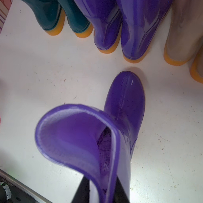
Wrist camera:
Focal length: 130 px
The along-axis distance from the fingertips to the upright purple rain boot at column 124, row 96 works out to 8.1 inches.
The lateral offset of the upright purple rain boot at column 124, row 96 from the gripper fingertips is 2.0 inches right.
